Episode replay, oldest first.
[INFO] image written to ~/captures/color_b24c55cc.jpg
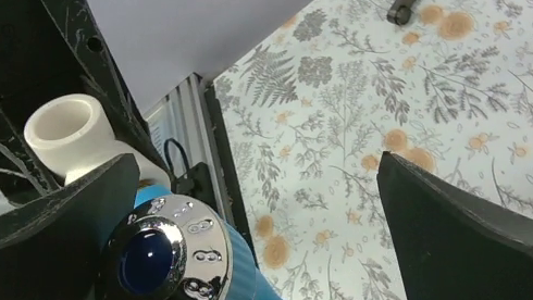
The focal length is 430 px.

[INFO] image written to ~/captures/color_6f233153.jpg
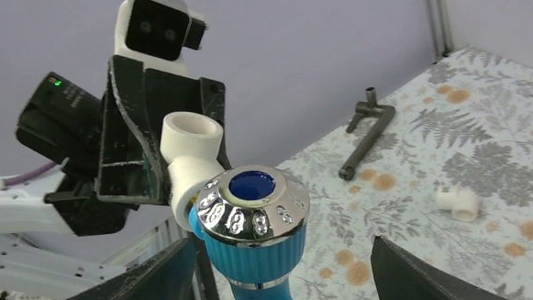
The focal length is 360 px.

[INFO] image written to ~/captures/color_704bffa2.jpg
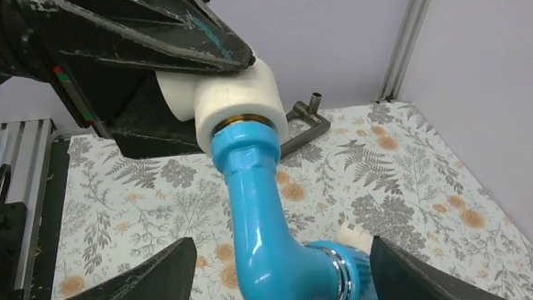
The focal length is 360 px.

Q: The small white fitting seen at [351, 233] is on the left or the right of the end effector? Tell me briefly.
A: Right!
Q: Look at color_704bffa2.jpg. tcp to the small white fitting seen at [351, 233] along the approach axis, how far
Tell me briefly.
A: 21.2 centimetres.
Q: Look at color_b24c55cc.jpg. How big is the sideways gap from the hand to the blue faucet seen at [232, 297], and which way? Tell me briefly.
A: I'd say 0.7 centimetres to the left.
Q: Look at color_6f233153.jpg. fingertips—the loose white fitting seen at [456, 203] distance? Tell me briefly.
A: About 43.8 centimetres straight-line.
